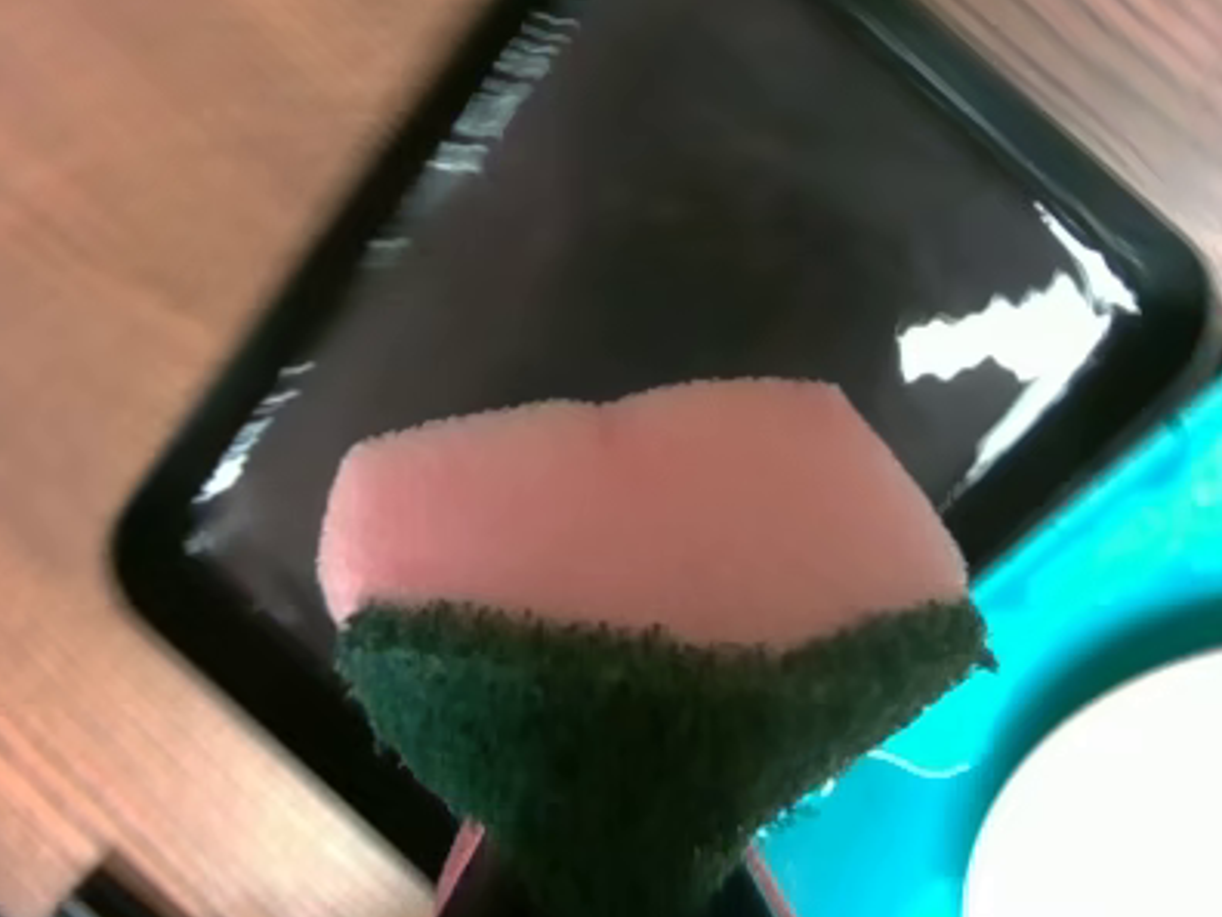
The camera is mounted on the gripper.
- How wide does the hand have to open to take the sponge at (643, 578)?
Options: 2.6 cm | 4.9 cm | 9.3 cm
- 4.9 cm
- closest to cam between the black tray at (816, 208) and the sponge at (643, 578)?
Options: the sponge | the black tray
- the sponge
